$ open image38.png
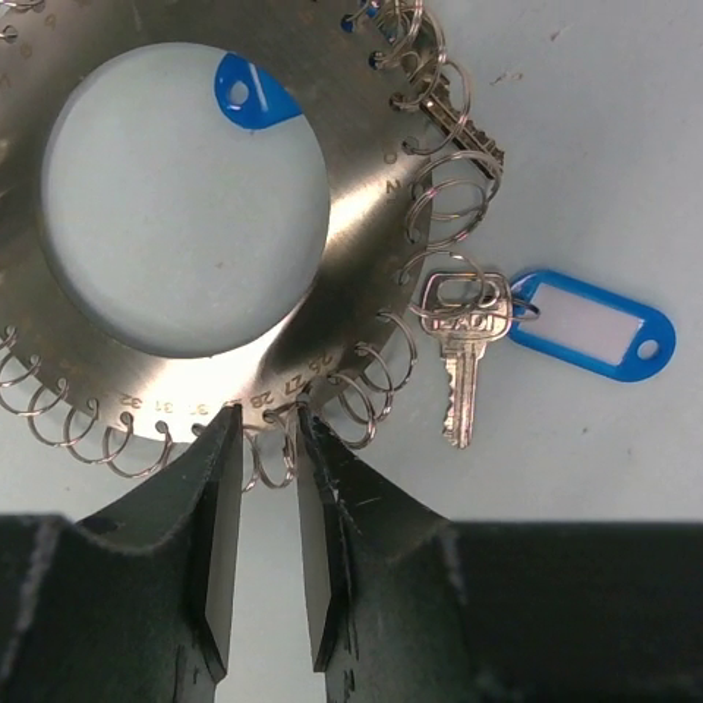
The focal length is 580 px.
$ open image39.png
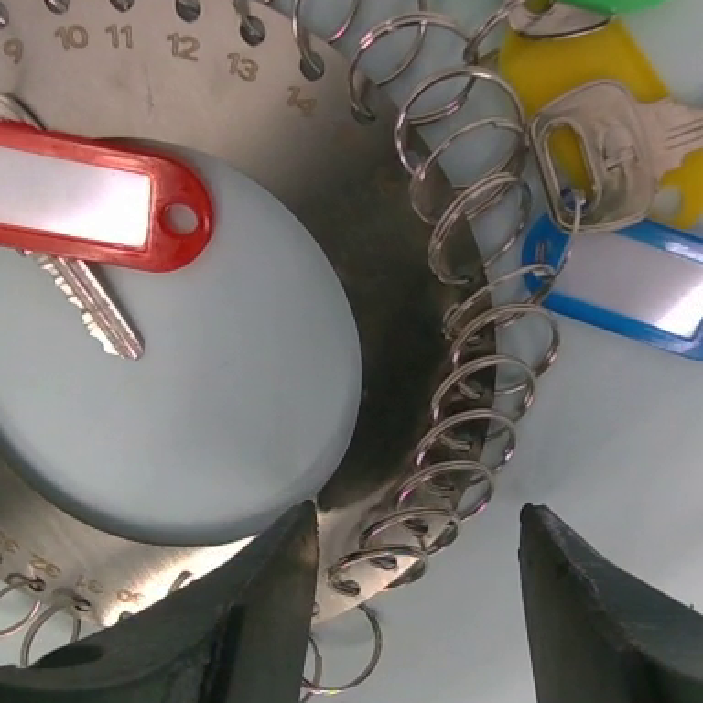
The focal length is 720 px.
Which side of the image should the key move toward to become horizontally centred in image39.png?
Left.
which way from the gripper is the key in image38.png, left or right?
Right.
